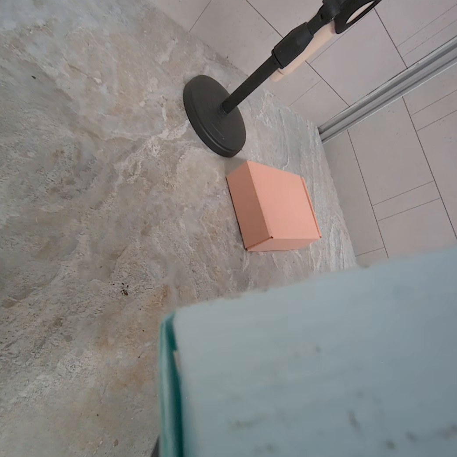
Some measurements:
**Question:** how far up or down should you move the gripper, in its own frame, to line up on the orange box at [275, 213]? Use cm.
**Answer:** Move 4.0 cm down.

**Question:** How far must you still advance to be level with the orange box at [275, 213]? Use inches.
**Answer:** 12.2 in from the fingertips.

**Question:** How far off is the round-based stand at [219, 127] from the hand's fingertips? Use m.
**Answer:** Around 0.386 m, I'd say.

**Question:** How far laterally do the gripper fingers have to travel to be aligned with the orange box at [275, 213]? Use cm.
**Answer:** It's 11.9 cm right.

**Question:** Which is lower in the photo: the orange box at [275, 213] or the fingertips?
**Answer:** In the photo, the fingertips appear lower than the orange box at [275, 213].

